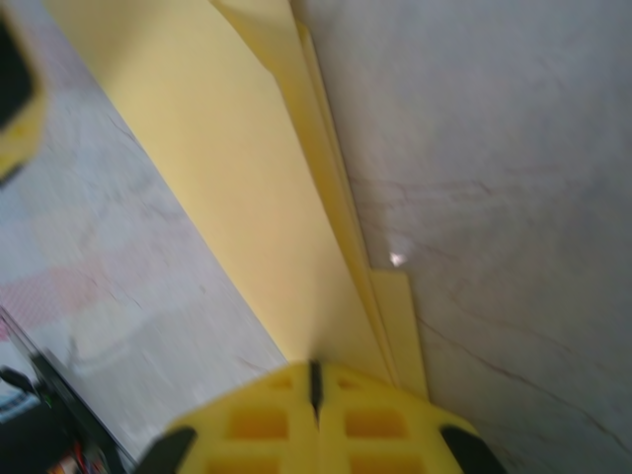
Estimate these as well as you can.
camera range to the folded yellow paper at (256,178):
8 cm
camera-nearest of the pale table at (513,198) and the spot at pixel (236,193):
the pale table at (513,198)
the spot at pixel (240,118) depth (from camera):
8 cm
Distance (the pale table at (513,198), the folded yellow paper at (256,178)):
5 cm
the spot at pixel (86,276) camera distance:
21 cm
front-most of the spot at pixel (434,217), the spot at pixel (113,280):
the spot at pixel (434,217)
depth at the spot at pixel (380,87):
6 cm
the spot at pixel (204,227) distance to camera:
11 cm
